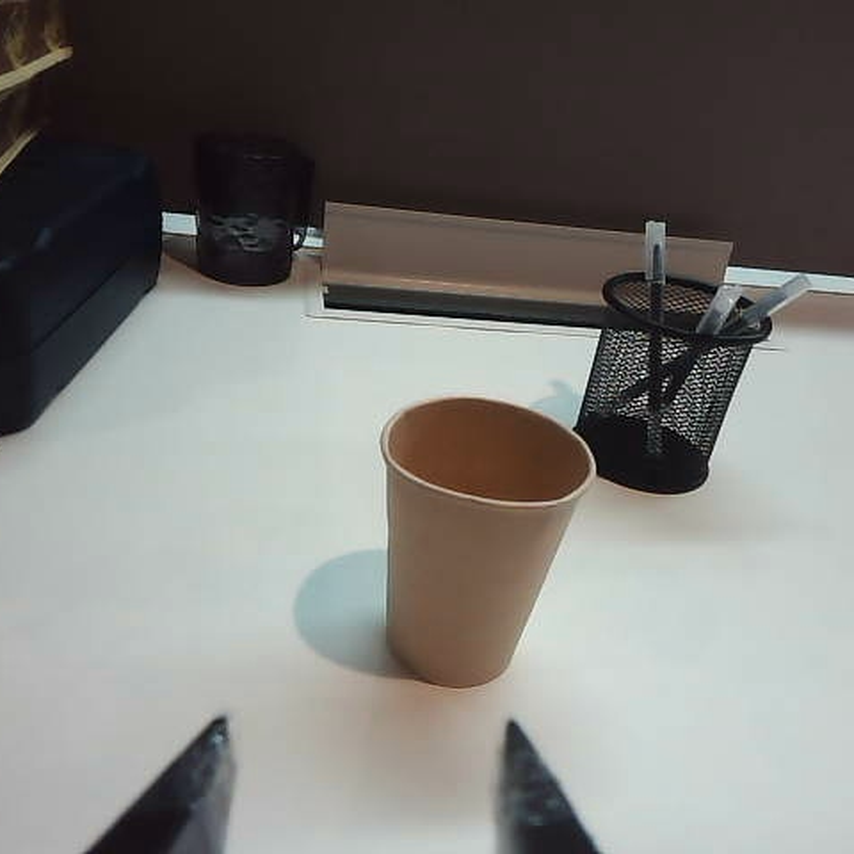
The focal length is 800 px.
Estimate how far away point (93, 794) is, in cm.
25.4
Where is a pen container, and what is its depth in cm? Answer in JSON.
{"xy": [669, 383], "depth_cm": 42.3}
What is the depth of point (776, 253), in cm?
78.7
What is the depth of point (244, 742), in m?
0.278
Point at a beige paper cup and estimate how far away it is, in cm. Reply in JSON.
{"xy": [483, 534], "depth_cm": 26.4}
